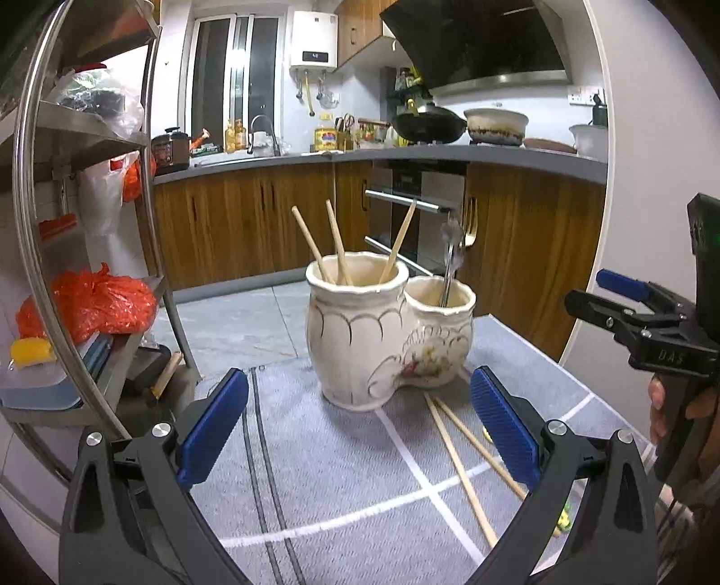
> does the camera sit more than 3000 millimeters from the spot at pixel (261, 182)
No
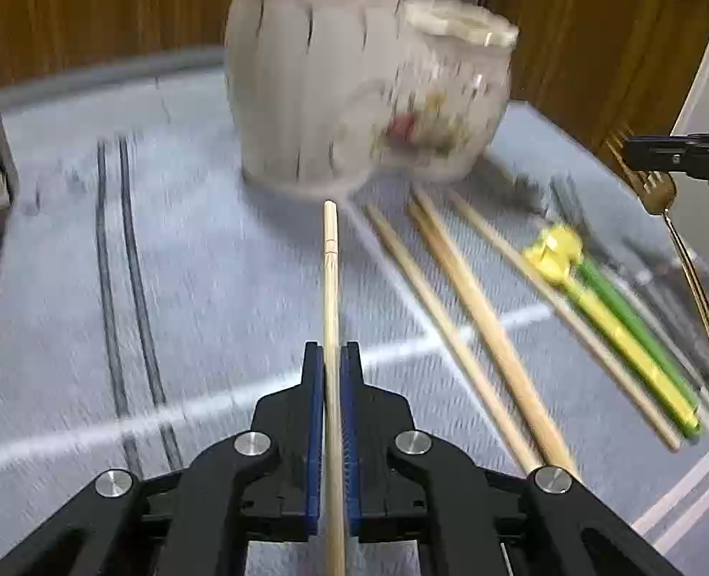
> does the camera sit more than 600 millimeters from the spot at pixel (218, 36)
Yes
